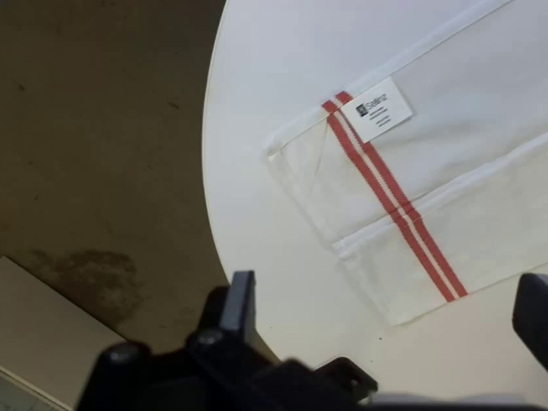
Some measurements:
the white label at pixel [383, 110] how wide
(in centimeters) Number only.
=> 5.2
